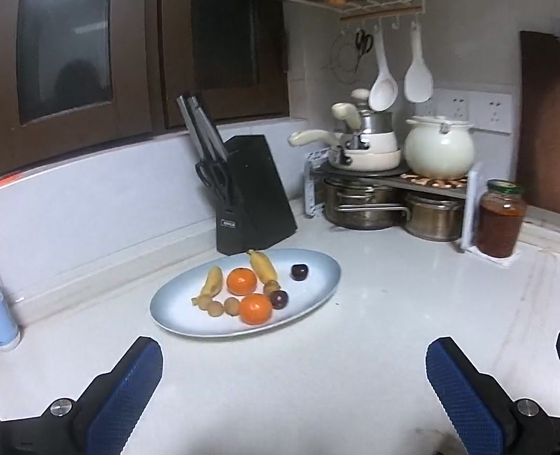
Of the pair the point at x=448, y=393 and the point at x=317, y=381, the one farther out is the point at x=317, y=381.
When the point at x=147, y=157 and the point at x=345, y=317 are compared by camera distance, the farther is the point at x=147, y=157.
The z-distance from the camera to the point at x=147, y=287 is 55.7 cm.
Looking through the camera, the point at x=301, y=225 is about 78.6 cm away.
